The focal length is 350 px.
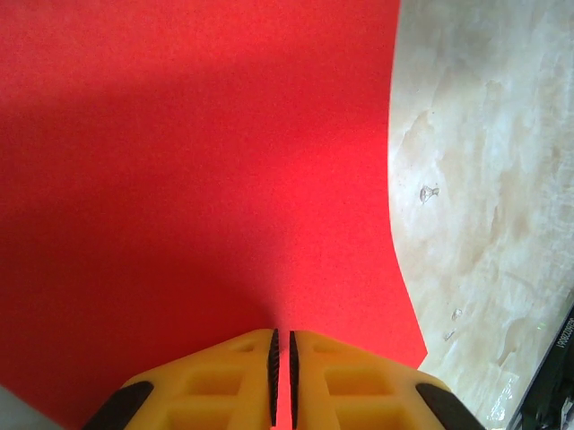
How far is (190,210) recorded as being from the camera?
0.075m

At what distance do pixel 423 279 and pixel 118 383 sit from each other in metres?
0.118

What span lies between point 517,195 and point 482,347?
0.294 feet

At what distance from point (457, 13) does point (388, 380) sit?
0.137 m

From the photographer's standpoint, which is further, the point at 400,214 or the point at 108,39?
the point at 400,214

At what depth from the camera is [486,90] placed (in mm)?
158

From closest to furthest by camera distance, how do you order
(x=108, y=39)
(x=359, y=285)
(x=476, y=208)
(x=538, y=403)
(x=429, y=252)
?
(x=108, y=39) < (x=359, y=285) < (x=429, y=252) < (x=476, y=208) < (x=538, y=403)

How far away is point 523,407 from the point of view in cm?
27.9

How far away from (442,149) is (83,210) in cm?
12.9

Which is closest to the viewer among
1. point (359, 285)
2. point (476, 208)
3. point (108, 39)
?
point (108, 39)

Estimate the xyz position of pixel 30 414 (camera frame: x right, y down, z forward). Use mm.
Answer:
(-44, 35, 62)

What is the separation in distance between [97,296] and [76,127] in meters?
0.030

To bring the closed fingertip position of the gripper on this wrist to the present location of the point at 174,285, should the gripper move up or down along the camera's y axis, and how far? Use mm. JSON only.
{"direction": "up", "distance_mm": 20}

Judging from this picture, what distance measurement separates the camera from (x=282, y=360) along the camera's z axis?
0.099m

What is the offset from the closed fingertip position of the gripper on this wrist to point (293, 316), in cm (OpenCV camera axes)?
(0.3, -0.7, 0.5)

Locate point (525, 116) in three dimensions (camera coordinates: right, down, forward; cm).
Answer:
(13.5, -5.6, 19.3)

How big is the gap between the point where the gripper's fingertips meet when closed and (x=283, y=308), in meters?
0.010

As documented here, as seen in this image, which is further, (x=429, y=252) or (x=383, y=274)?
(x=429, y=252)

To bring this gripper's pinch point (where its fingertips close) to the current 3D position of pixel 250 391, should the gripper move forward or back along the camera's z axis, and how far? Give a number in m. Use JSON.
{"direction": "back", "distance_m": 0.033}

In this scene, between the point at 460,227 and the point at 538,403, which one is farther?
the point at 538,403

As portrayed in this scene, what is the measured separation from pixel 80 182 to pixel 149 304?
0.090 feet

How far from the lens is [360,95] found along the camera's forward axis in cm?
10.3

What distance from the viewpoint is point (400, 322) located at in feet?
0.448

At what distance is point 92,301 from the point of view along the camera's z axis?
0.213ft

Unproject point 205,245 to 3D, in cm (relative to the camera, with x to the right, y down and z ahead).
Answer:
(-1.7, 0.6, 7.8)

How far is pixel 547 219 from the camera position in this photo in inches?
9.77

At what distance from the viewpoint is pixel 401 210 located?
0.127 m
